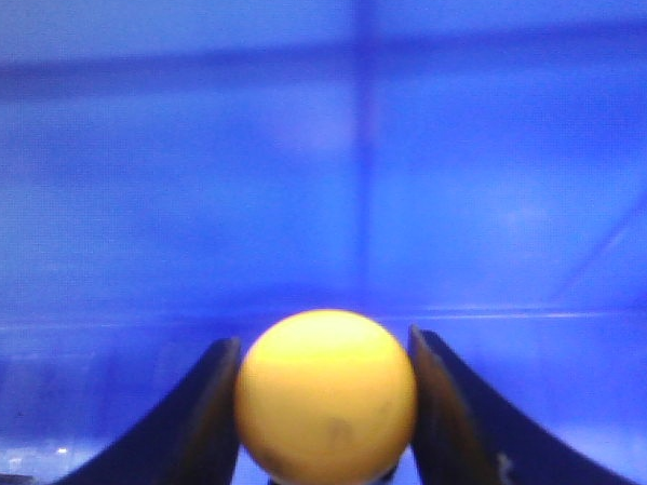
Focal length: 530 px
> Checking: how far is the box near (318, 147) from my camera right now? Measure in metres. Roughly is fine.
0.11 metres or so.
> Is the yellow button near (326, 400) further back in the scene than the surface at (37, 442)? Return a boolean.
false
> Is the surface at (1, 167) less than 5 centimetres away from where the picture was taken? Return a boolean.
false
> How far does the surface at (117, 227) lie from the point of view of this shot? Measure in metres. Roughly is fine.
Roughly 0.14 metres from the viewpoint.
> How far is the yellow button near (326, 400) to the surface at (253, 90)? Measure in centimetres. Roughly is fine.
Straight line: 6 centimetres.
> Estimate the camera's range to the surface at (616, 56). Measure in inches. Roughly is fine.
Roughly 4 inches.
